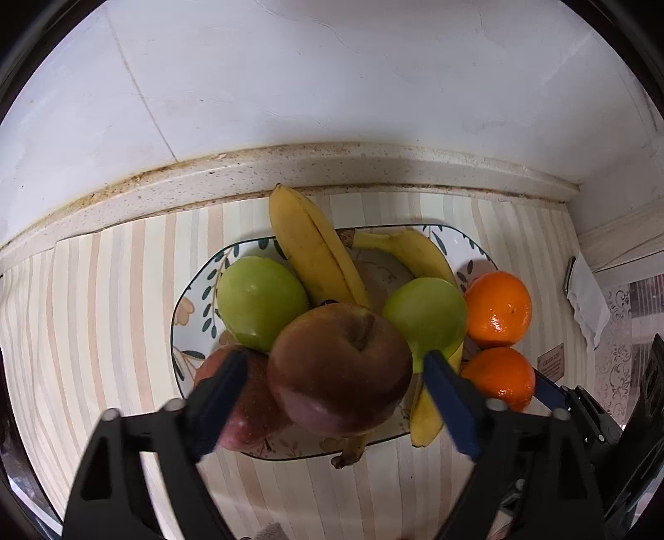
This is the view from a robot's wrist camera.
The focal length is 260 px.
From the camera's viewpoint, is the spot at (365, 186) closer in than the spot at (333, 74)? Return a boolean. false
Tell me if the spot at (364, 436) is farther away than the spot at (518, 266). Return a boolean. false
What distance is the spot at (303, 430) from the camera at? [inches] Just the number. 6.4
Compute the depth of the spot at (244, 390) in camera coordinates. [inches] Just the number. 4.6
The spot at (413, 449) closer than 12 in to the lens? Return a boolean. true
